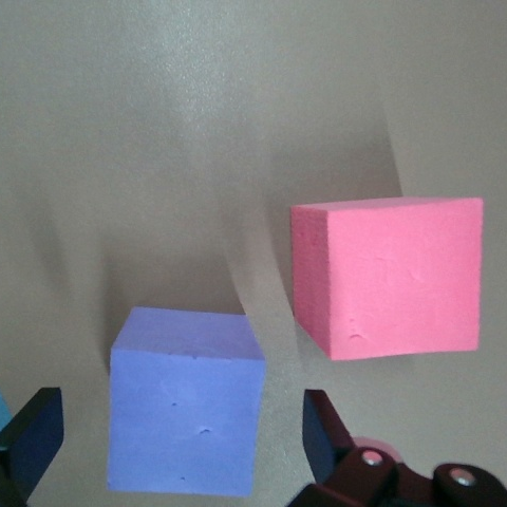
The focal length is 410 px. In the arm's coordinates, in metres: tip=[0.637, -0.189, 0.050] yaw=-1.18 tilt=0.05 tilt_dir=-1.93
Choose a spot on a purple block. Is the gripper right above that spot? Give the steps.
Purple block: pixel (187, 369)
Going straight down, the gripper lands at: (182, 412)
Offset right in the image: about 0.003 m
Offset up in the image: about 0.020 m
Image right, in the arm's axes = (cos(yaw), sin(yaw)) = (cos(-1.18), sin(-1.18)) = (0.381, -0.925)
Image up, in the arm's axes = (-sin(yaw), cos(yaw)) = (0.925, 0.381)
Move = offset right * image right + offset up * image up = 0.003 * (0.381, -0.925) + 0.020 * (0.925, 0.381) = (0.020, 0.005) m
New position = tip + move = (0.637, -0.189) + (0.020, 0.005) = (0.657, -0.184) m
Length of the move = sqrt(0.020^2 + 0.005^2) = 0.021 m
Lined up (within 0.02 m)? 0.021 >= 0.02, so no
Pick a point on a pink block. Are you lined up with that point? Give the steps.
Pink block: pixel (387, 268)
Going straight down, the gripper lands at: (182, 412)
Offset right in the image: about 0.079 m
Offset up in the image: about 0.057 m
Image right, in the arm's axes = (cos(yaw), sin(yaw)) = (cos(-1.18), sin(-1.18)) = (0.381, -0.925)
Image up, in the arm's axes = (-sin(yaw), cos(yaw)) = (0.925, 0.381)
Move = offset right * image right + offset up * image up = 0.079 * (0.381, -0.925) + 0.057 * (0.925, 0.381) = (0.083, -0.051) m
New position = tip + move = (0.637, -0.189) + (0.083, -0.051) = (0.720, -0.240) m
Length of the move = sqrt(0.083^2 + (-0.051)^2) = 0.097 m
Lined up (within 0.02 m)? 0.097 >= 0.02, so no
